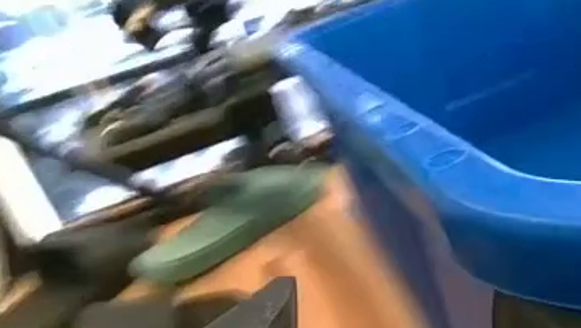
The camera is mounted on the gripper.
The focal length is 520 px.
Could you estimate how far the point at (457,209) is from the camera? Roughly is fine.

0.10 m

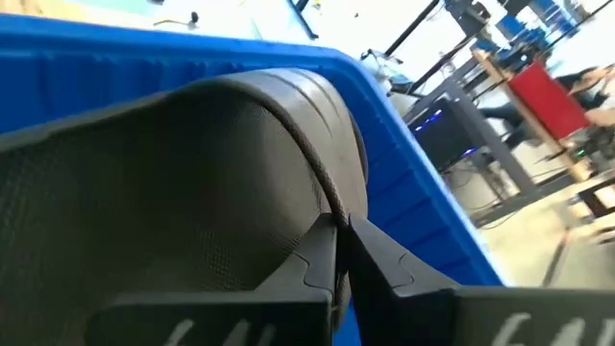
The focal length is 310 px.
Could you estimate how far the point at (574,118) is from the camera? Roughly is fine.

2.28 m

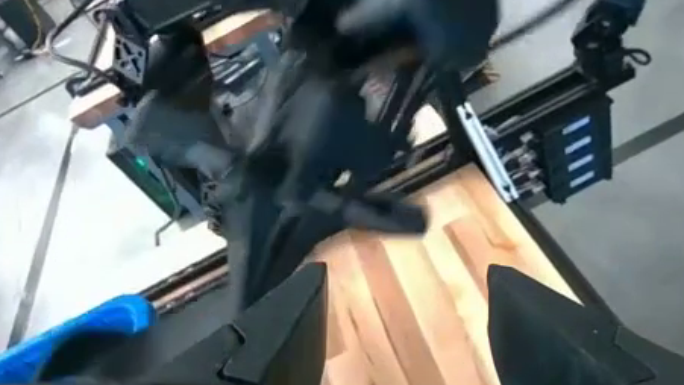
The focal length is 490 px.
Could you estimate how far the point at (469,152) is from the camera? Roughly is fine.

0.75 m

